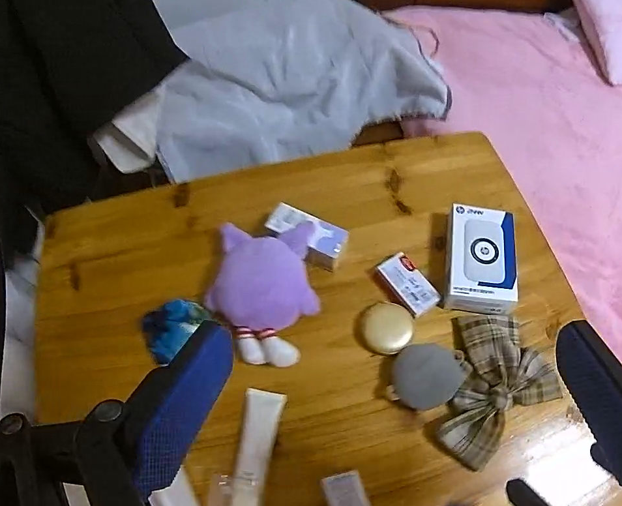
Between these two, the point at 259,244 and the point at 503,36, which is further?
the point at 503,36

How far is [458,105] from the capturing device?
25.97 inches

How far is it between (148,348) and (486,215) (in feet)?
1.229

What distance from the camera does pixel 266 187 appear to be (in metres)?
0.482

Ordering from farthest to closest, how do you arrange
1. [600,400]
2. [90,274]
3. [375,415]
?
[90,274], [375,415], [600,400]

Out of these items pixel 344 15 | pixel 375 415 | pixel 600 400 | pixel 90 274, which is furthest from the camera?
pixel 344 15

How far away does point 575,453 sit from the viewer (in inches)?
11.42

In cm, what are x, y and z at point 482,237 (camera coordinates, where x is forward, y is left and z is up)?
(38.2, -17.4, 1.4)

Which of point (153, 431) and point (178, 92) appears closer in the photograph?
point (153, 431)

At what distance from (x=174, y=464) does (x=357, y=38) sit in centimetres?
71.1

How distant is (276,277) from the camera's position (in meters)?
0.363

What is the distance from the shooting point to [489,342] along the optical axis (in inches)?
13.56

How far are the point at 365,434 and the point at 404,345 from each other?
0.093m

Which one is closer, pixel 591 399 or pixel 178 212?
pixel 591 399

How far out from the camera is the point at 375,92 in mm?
669

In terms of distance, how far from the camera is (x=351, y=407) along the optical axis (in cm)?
35.3

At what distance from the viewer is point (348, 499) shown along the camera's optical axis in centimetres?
28.3

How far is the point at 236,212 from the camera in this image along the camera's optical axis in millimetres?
469

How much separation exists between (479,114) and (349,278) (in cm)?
44.7

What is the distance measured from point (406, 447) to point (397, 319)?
4.85 inches

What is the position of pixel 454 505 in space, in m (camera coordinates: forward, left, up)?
(0.294, -0.115, -0.234)

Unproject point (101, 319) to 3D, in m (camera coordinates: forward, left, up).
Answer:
(0.425, 0.252, -0.083)

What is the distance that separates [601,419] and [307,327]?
0.334m
